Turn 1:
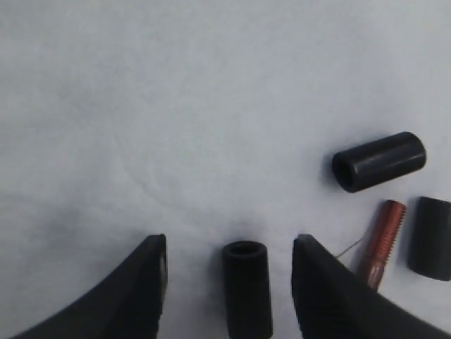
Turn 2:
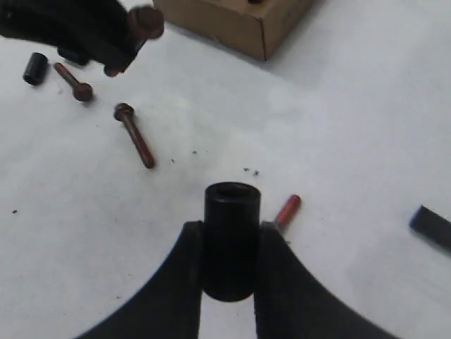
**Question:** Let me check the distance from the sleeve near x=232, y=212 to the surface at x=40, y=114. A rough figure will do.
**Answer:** roughly 13 inches

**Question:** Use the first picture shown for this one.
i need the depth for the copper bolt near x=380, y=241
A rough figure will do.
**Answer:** roughly 6 inches

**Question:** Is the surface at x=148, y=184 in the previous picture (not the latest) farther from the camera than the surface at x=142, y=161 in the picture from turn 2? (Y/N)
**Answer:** N

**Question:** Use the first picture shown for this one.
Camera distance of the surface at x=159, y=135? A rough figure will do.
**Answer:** roughly 5 inches

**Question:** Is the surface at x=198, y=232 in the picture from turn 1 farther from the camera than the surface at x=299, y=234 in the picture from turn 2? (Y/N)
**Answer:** N

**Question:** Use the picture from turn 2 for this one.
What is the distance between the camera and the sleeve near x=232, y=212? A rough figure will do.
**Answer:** roughly 4 inches

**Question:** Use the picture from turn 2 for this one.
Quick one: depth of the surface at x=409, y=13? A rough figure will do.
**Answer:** roughly 14 inches

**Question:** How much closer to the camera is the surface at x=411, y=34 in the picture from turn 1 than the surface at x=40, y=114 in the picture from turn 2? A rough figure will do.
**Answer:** 8 inches

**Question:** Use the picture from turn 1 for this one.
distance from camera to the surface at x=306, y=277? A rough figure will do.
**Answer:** roughly 4 inches

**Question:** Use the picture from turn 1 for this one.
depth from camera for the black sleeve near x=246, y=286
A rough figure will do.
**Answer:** roughly 5 inches

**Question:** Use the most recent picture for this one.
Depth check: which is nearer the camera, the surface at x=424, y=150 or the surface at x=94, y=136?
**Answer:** the surface at x=424, y=150

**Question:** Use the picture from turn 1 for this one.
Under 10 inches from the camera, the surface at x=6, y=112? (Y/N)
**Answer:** Y

